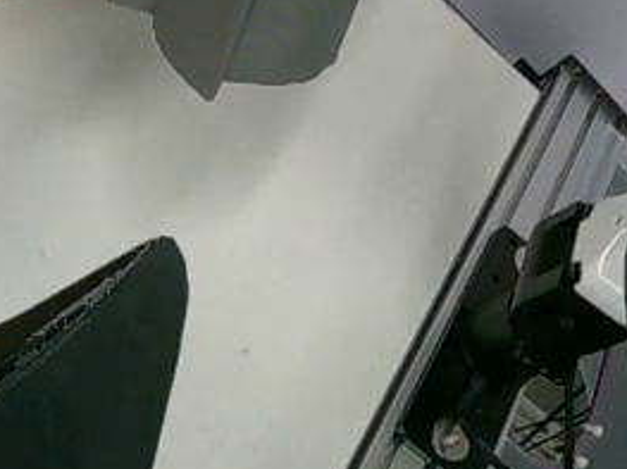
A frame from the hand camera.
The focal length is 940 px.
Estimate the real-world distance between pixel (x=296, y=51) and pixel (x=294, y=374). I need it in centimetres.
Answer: 23 cm
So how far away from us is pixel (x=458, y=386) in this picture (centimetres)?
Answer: 64 cm
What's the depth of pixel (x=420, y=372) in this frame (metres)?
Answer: 0.64 m
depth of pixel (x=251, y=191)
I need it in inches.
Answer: 25 in
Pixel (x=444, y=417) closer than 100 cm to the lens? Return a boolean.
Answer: True
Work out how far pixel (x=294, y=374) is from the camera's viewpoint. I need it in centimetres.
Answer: 60 cm
